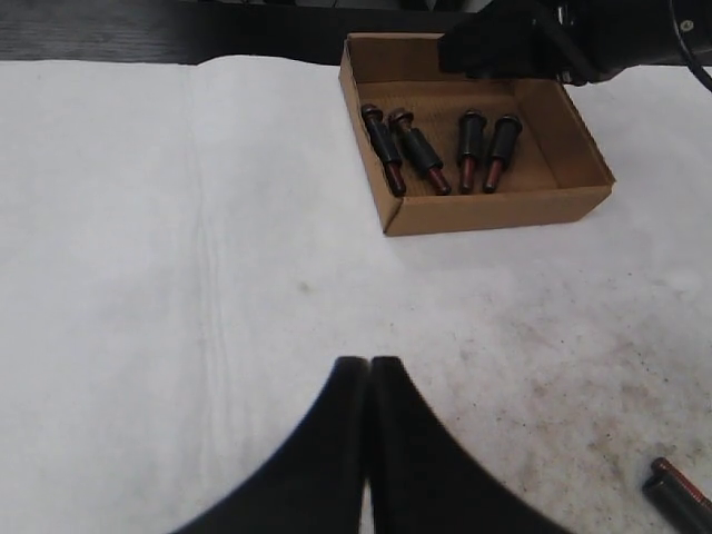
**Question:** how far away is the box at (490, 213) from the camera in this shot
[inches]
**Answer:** 14.1 in

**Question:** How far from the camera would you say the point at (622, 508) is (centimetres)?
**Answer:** 29.3 cm

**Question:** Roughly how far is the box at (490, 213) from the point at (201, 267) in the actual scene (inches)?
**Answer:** 7.2 in

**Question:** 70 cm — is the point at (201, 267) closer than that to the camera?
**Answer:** Yes

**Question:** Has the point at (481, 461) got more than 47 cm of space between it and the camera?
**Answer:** No

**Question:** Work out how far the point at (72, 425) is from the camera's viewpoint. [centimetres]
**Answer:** 26.0 cm

